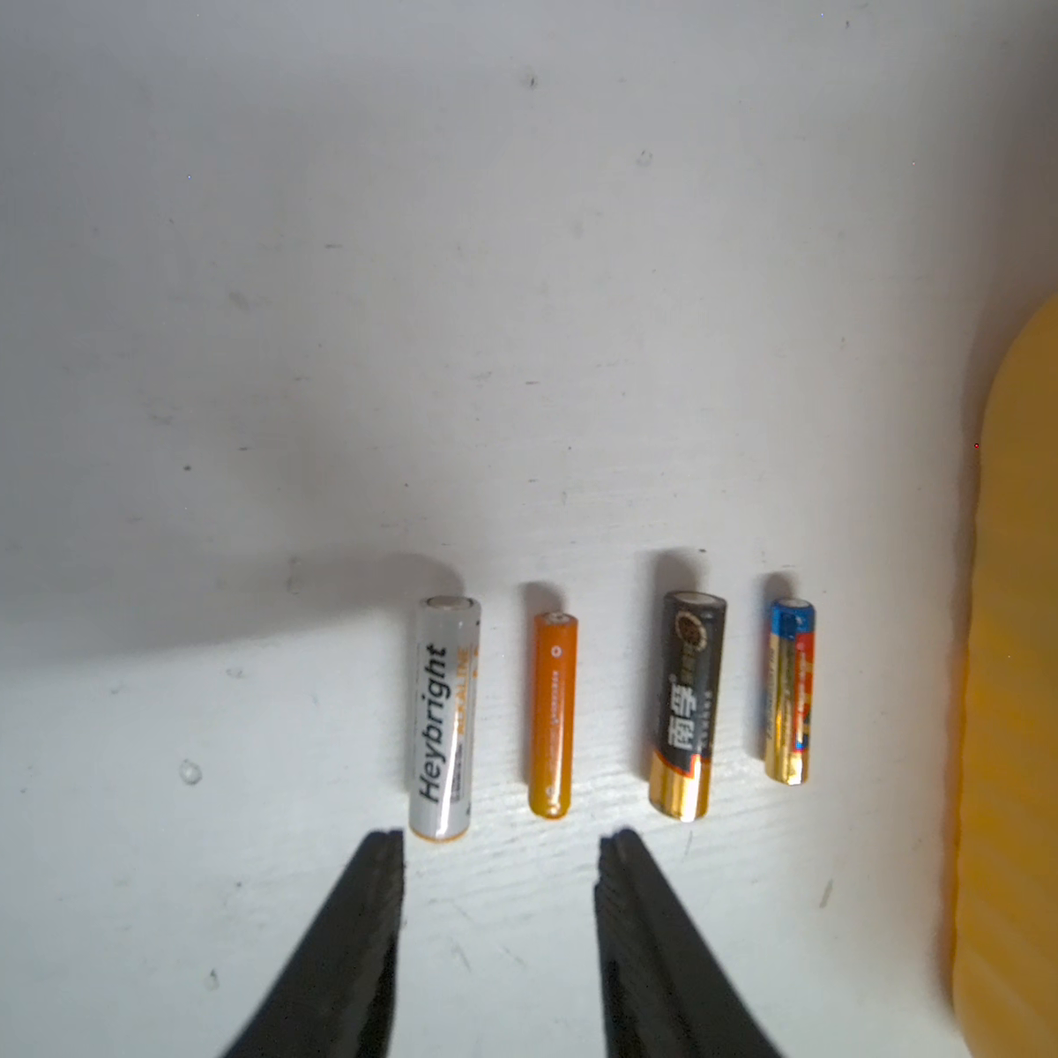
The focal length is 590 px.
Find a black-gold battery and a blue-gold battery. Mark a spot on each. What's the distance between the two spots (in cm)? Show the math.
Black-gold battery: at (692, 637), depth ≈ 13.3 cm
Blue-gold battery: at (792, 614), depth ≈ 14.2 cm
Offset in the image plane ≈ 2.7 cm
Depth offset = 14.2 − 13.3 = 0.9 cm
Distance = √(offset in the image plane² + depth offset²) = √(2.7² + 0.9²) = 2.8 cm
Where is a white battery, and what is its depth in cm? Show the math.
Pixel: (445, 681)
Edges: (437, 841), (450, 596)
Apparent span = √((450 − 437)² + (841 − 596)²) = 245 px
Real span ≈ 5.0 cm
Depth = focal length × real span ÷ apparent span = 590 × 5.0 ÷ 245 = 12.0 cm
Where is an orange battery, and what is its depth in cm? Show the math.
Pixel: (556, 626)
Edges: (548, 818), (556, 613)
Apparent span = √((556 − 548)² + (818 − 613)²) = 205 px
Real span ≈ 4.5 cm
Depth = focal length × real span ÷ apparent span = 590 × 4.5 ÷ 205 = 13.0 cm
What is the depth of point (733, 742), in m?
0.153
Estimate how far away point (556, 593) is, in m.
0.139
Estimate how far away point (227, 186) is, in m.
0.116
